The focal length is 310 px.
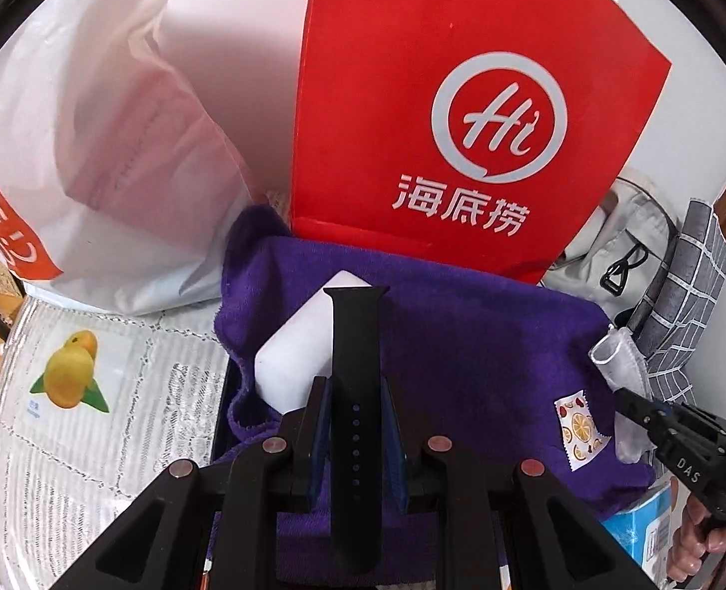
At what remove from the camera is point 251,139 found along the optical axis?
0.826 ft

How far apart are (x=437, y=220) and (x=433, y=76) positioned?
0.098m

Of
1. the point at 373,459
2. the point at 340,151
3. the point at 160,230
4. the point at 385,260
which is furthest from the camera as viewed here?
the point at 385,260

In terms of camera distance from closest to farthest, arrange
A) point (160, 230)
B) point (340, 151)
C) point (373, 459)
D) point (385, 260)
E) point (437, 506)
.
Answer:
point (437, 506)
point (373, 459)
point (160, 230)
point (340, 151)
point (385, 260)

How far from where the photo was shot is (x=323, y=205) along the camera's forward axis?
197mm

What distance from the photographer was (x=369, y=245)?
0.729 feet

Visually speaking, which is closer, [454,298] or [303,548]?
[303,548]

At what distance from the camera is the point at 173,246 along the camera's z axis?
0.150 m

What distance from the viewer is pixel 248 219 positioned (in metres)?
0.197

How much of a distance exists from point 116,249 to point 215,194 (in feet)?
0.227

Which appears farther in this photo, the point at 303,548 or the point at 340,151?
the point at 340,151

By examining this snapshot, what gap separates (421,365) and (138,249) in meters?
0.195

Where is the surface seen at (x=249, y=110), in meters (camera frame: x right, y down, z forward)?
(-0.101, -0.170, 0.230)

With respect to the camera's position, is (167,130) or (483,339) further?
(483,339)

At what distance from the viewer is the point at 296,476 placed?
0.213 ft

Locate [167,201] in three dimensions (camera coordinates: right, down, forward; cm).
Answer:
(-10.0, -5.0, 13.0)

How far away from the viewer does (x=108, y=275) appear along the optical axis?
0.129 m

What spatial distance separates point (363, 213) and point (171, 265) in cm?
12.8

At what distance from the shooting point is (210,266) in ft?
0.607

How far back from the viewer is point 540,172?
16.2 cm

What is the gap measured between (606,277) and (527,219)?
141 mm

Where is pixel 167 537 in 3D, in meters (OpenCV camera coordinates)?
(-0.039, 0.048, 0.037)

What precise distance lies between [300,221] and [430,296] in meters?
0.115
